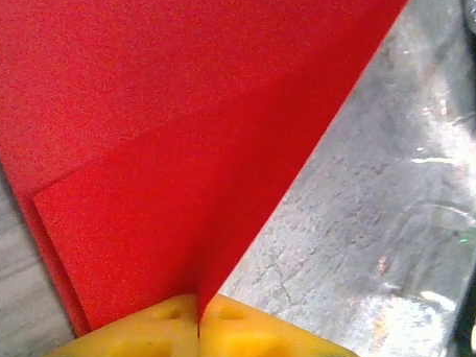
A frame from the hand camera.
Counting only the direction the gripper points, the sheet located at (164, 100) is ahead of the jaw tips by 0.019 m.
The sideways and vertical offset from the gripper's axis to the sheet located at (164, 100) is 0.007 m to the left and 0.045 m up.
